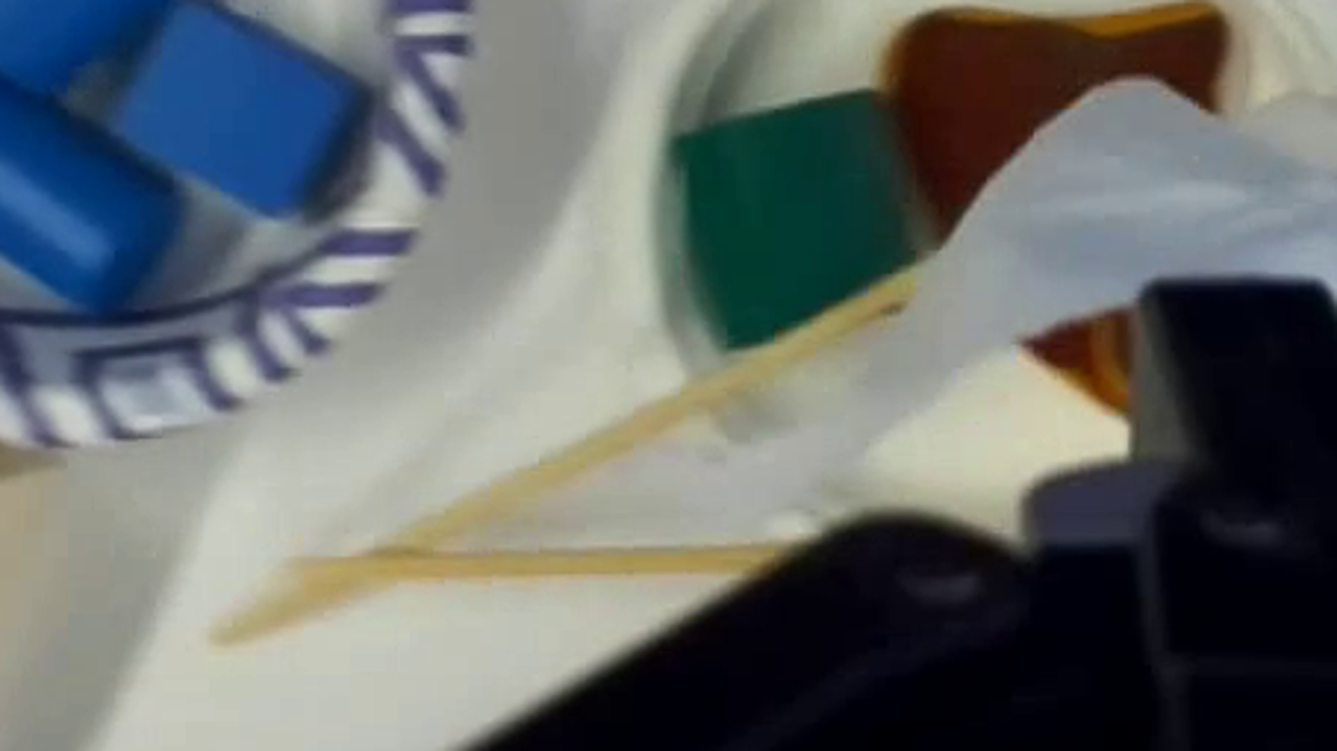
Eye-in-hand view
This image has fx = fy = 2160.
Does the green block at (787, 175) measure less than 0.8 in from side to side?
No.

Please report the distance between the lens and the green block at (787, 175). Tell me briefly.
15.1 in from the camera.

